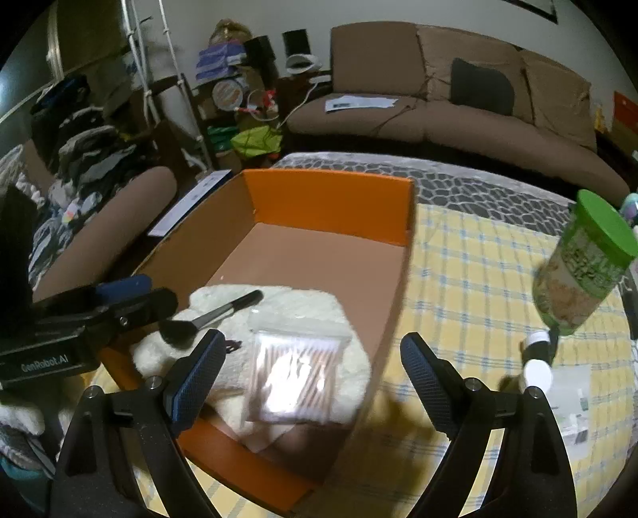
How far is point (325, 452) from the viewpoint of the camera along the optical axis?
157 mm

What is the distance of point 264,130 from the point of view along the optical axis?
112.0 centimetres

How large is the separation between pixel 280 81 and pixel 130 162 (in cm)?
74.7

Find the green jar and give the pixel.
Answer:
[582,262]

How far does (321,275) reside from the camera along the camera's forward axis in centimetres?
28.8

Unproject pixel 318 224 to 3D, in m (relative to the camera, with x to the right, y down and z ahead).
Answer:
(0.007, -0.055, 0.335)

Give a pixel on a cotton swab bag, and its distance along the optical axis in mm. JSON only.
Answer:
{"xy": [297, 378], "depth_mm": 162}

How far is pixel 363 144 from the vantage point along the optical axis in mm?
910

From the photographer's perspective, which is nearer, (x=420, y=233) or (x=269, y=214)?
(x=420, y=233)

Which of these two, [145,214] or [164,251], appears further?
[145,214]

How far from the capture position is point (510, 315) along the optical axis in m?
0.21

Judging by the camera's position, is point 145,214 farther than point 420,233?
Yes

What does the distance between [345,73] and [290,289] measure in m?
1.50

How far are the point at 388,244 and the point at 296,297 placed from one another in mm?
143

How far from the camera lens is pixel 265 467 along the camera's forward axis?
136 mm

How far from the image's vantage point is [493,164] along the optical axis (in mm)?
705

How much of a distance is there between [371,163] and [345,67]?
1.18m

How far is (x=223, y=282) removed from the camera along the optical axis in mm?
305

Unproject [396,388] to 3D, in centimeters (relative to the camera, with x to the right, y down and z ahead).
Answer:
(7.3, 10.9, 18.6)
